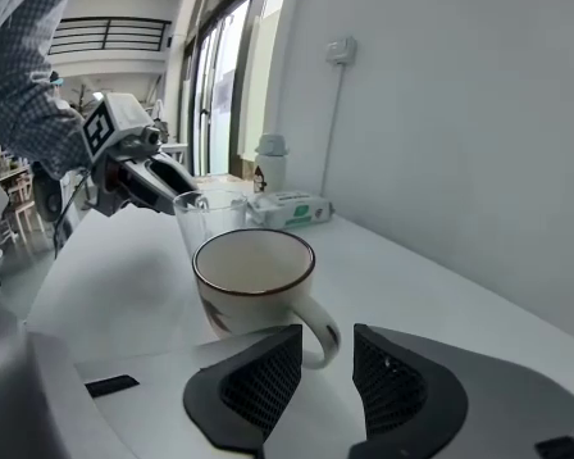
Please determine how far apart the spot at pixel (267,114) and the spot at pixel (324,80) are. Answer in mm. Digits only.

313

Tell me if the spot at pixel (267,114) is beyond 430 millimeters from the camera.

yes

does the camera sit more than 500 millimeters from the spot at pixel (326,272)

no

